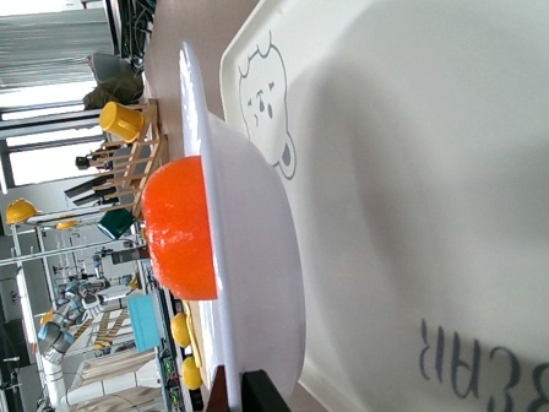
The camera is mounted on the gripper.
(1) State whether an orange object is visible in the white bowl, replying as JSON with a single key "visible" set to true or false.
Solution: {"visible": true}
(2) What's the z-distance of point (450,402) from the camera in meters?
Solution: 0.201 m
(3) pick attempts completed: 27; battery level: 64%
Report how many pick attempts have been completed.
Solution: 27 pick attempts have been completed.
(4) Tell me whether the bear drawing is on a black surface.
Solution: No, the bear drawing is on a white surface.
(5) closer to camera: point (260,48) or the point at (473,167)?
Solution: The point at (473,167)
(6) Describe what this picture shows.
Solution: A sideways view of a workshop or lab shows a shiny orange object in a white bowl beside a white tray-like surface with a bear drawing, with robot arms and yellow items in the background.
(7) Depth to the plate at (254,277), please. Answer in meters.
Solution: 0.156 m
(8) Need depth of point (466,162) from the camera. Answer in meters.
Solution: 0.168 m
